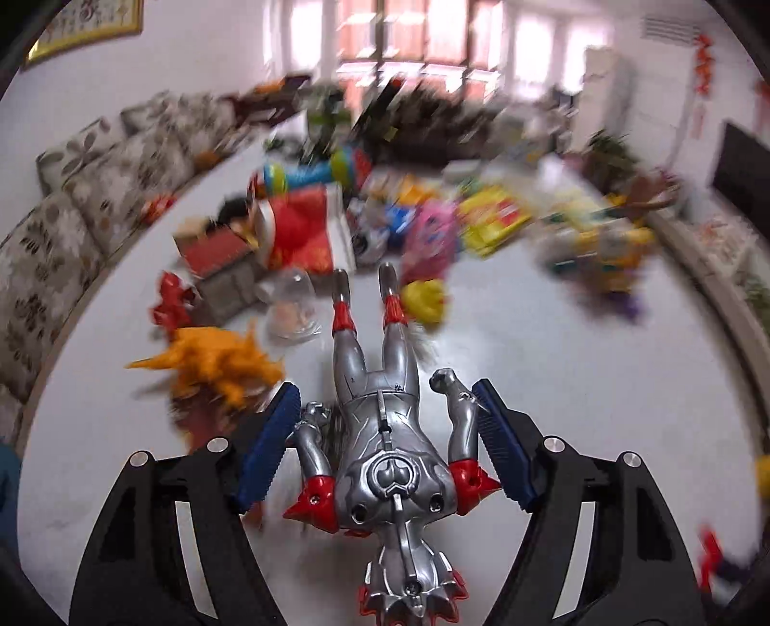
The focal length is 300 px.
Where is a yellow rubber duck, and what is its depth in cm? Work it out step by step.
Pixel: (423, 301)
Edge pixels: (421, 281), (426, 324)
Apparent size = √((426 − 421)² + (324 − 281)²) = 43 px
Real size ≈ 3.1 cm
Depth = focal length × real size ÷ apparent size = 300 × 3.1 ÷ 43 = 21.6 cm
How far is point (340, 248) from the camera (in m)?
0.236
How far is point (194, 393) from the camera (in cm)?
16.4
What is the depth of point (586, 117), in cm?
204.1
